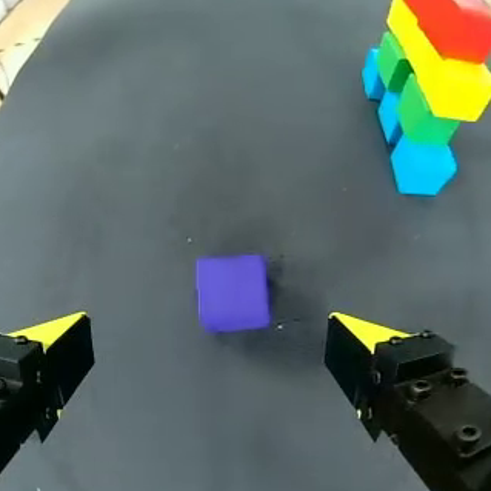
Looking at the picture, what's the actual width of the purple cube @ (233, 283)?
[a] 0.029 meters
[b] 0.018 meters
a
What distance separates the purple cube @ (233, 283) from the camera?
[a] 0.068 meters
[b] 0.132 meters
b
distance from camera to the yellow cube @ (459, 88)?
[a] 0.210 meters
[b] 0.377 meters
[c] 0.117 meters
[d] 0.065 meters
c
